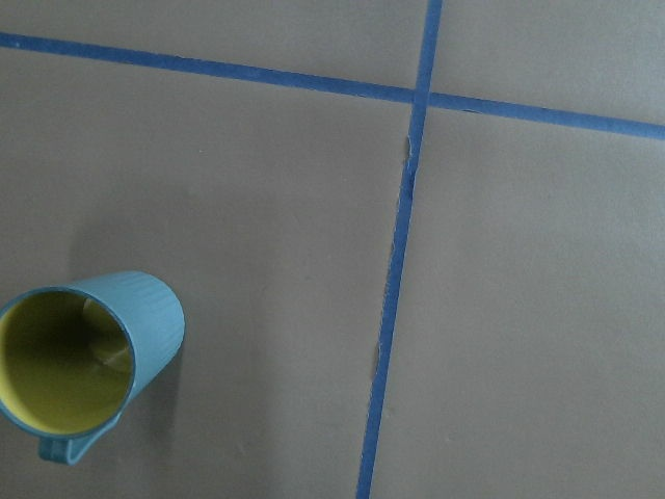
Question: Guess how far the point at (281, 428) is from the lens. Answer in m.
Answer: 0.357 m

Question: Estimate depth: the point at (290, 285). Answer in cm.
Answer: 35.1 cm

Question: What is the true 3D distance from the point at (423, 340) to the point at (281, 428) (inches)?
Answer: 4.9 in

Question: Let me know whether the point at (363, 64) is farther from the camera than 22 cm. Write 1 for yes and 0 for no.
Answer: 1

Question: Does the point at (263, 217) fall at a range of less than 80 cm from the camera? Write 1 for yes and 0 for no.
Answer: 1

